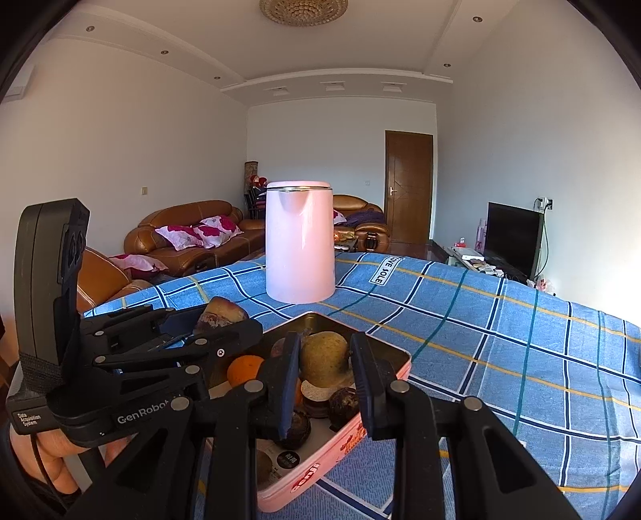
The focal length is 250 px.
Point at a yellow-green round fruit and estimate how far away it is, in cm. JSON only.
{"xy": [325, 358], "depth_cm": 10.2}
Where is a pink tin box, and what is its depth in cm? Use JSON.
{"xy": [345, 452], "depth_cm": 16.2}
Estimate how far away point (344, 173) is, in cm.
406.5
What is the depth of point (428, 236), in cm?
423.7
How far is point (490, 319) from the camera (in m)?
0.332
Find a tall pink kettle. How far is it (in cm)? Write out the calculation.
Position in the image: (299, 242)
Opposite edges: (265, 243), (334, 242)
Span in the image = √((334 - 265)² + (243 - 242)²) = 69 px
True span ≈ 12.5 cm
Depth = focal length × true span / span in the image = 250 × 12.5 / 69 = 45.3 cm
